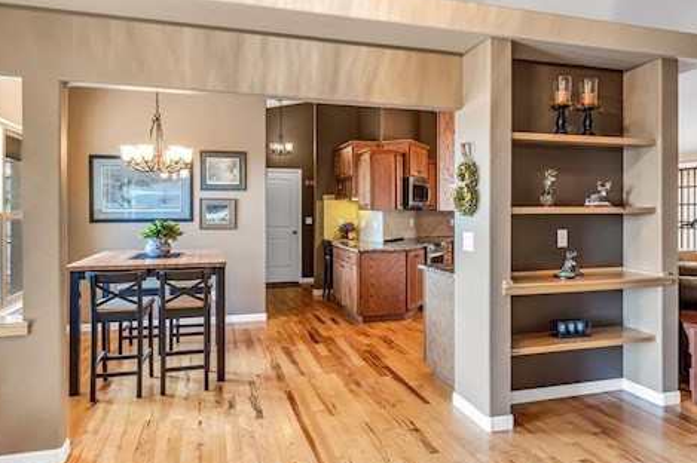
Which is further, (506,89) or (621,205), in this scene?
(621,205)

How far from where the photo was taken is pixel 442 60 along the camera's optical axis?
3.08m

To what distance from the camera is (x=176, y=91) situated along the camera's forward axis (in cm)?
268

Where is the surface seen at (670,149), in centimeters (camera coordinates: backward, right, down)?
(-329, 232, -60)

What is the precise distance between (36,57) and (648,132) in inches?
158

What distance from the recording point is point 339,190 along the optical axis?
25.6ft

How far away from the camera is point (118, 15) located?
248cm

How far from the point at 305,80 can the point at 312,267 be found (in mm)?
6105

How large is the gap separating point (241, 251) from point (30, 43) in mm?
3452

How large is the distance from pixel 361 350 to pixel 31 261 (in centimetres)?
297

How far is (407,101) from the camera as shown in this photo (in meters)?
3.02

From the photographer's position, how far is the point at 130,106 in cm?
515

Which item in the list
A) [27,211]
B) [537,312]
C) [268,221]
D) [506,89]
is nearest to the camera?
[27,211]

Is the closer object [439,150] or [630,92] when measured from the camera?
[630,92]

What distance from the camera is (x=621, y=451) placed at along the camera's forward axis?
2702 millimetres

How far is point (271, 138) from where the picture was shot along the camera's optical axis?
27.6 feet

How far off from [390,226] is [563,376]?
10.7 feet

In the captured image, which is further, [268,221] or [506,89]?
[268,221]

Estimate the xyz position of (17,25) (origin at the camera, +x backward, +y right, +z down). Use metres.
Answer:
(-2.38, -1.76, -1.10)

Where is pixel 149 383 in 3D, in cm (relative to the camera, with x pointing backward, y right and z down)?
(-370, -158, 120)

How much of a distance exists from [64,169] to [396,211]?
4.39 meters

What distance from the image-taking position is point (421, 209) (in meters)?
6.44

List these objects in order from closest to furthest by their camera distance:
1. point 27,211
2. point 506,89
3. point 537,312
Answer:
1. point 27,211
2. point 506,89
3. point 537,312
